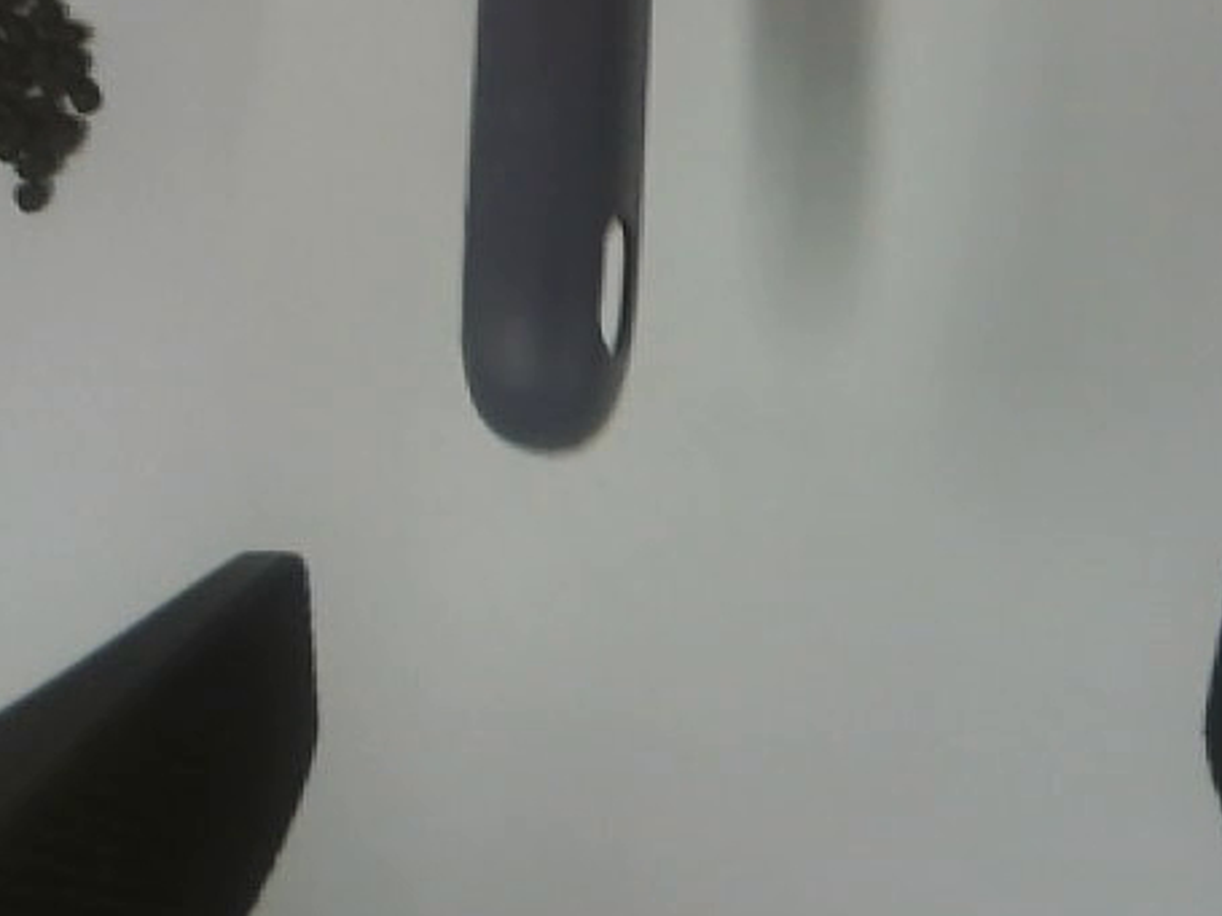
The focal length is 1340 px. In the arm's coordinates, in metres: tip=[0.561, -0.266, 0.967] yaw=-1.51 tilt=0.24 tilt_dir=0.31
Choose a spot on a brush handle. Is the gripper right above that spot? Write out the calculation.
Brush handle: pixel (562, 162)
Where the gripper would land: (796, 303)
Gap right in the picture ~ -0.036 m
Gap up in the picture ~ 0.040 m
Picture right, in the arm's axes = (cos(yaw), sin(yaw)) = (cos(-1.51), sin(-1.51)) = (0.061, -0.998)
Picture up, in the arm's axes = (-sin(yaw), cos(yaw)) = (0.998, 0.061)
Move = gap right * picture right + gap up * picture up = -0.036 * (0.061, -0.998) + 0.040 * (0.998, 0.061) = (0.038, 0.038) m
Target = tip + move = (0.561, -0.266) + (0.038, 0.038) = (0.599, -0.228) m
Distance to move = sqrt(0.038**2 + 0.038**2) = 0.054 m
Lined up (within 0.02 m)? 0.054 >= 0.02, so no
